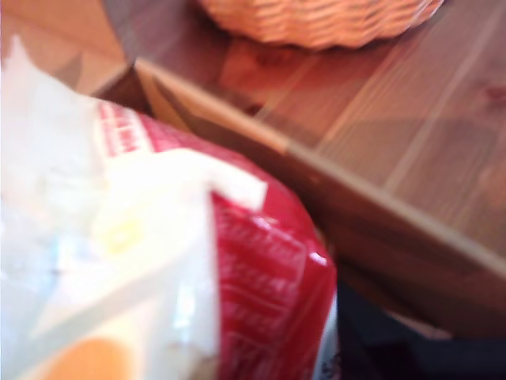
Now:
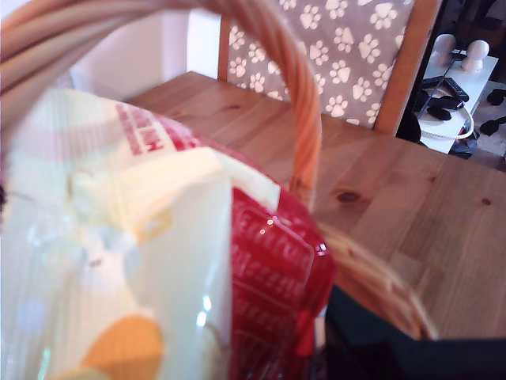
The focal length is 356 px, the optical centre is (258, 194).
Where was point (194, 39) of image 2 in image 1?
out of view
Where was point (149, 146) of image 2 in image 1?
moved
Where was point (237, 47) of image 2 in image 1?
out of view
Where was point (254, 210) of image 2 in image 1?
moved
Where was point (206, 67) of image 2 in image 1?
out of view
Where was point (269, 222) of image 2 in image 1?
moved
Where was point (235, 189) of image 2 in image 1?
moved
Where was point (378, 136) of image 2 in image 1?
out of view
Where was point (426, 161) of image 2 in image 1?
out of view
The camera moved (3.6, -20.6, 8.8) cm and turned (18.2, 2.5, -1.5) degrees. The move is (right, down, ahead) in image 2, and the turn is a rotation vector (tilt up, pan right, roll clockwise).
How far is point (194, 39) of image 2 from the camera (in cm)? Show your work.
Match in image 1: out of view, so can't triangulate
Depth ≈ 63.6 cm
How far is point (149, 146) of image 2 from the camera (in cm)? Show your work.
Match in image 1: it moved, so can't triangulate
Depth ≈ 9.9 cm
